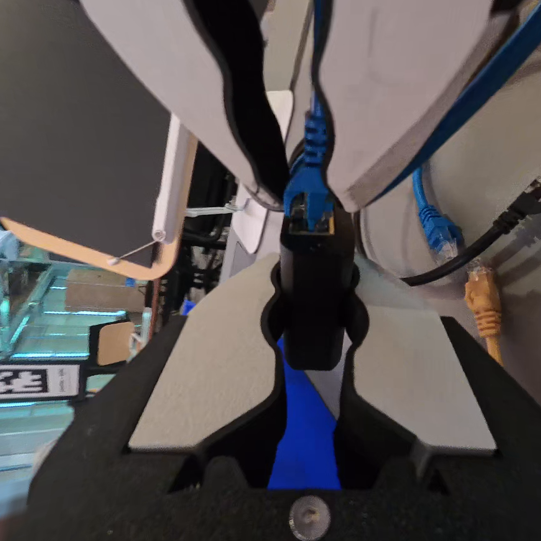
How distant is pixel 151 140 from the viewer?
1.310ft

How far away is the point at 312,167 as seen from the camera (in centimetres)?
8.7

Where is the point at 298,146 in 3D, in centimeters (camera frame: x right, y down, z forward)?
(3.7, -14.8, 41.0)

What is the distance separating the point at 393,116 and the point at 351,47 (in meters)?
0.013

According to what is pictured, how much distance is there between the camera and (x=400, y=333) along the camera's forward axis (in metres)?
0.083

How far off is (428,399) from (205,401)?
0.047m

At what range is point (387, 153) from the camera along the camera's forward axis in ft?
0.209

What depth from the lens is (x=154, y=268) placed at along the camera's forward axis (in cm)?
46.0

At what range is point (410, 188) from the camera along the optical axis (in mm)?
221

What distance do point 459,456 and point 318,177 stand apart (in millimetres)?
70

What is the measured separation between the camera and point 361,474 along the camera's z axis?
0.690 ft

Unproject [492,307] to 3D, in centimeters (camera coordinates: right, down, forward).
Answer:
(10.5, 1.8, 14.5)

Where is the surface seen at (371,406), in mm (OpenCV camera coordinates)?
(21, 28, 65)

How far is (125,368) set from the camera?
0.270 feet

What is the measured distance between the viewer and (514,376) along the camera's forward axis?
140 millimetres

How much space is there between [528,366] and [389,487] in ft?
0.419
